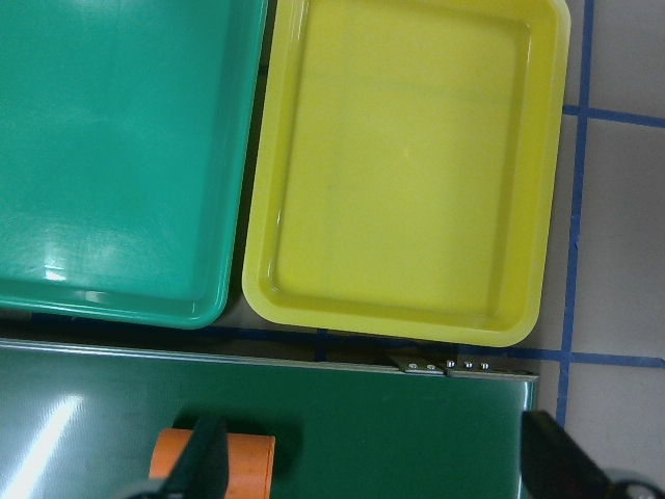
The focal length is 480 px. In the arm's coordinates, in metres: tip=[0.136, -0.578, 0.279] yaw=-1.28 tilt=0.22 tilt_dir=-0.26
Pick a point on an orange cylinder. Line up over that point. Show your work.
Orange cylinder: at (250, 451)
Spot straight below the gripper: (314, 338)
Offset right in the image ≈ -0.052 m
Offset up in the image ≈ -0.071 m
Image right, in the arm's axes = (cos(yaw), sin(yaw)) = (cos(-1.28), sin(-1.28)) = (0.287, -0.958)
Image up, in the arm's axes = (-sin(yaw), cos(yaw)) = (0.958, 0.287)
Move = offset right · image right + offset up · image up = -0.052 · (0.287, -0.958) + (-0.071) · (0.958, 0.287) = (-0.083, 0.029) m
Target = tip + move = (0.136, -0.578) + (-0.083, 0.029) = (0.053, -0.549) m
Length of the move = √((-0.083)² + 0.029²) = 0.088 m
Lined up before the move (within 0.02 m)? 0.088 ≥ 0.02, so no
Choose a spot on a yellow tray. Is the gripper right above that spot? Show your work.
Yellow tray: at (405, 181)
Spot straight below the gripper: (314, 338)
Offset right in the image ≈ 0.086 m
Offset up in the image ≈ 0.141 m
Image right, in the arm's axes = (cos(yaw), sin(yaw)) = (cos(-1.28), sin(-1.28)) = (0.287, -0.958)
Image up, in the arm's axes = (-sin(yaw), cos(yaw)) = (0.958, 0.287)
Move = offset right · image right + offset up · image up = 0.086 · (0.287, -0.958) + 0.141 · (0.958, 0.287) = (0.160, -0.042) m
Target = tip + move = (0.136, -0.578) + (0.160, -0.042) = (0.296, -0.620) m
Length of the move = √(0.160² + (-0.042)²) = 0.165 m
Lined up (within 0.02 m)? 0.165 ≥ 0.02, so no
